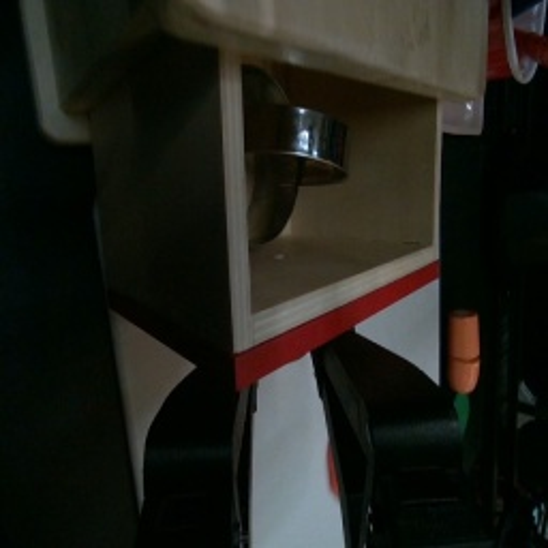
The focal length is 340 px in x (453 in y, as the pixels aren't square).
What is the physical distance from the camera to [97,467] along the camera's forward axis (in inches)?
5.95

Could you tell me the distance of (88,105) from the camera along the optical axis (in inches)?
4.73

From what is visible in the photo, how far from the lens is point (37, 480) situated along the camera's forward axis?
0.136 m

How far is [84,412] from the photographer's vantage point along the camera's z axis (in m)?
0.146

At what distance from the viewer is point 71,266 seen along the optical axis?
14.0cm

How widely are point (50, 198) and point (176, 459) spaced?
0.108 m

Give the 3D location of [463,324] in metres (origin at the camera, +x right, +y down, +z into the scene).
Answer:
(0.227, 0.041, 0.402)

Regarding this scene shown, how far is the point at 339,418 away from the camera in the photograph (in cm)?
11.6

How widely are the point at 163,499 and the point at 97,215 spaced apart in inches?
4.25

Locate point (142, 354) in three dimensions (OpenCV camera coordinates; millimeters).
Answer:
(-65, 27, 161)

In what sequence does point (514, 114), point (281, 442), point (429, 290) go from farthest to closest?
point (514, 114)
point (429, 290)
point (281, 442)

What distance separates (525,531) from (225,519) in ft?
2.715

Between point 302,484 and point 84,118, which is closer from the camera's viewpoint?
point 84,118

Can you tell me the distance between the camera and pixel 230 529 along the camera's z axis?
7.8 centimetres

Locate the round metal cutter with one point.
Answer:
[298,140]

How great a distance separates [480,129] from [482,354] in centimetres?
26.0

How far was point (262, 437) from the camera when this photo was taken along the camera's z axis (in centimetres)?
21.6

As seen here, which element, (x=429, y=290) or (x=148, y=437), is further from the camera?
(x=429, y=290)
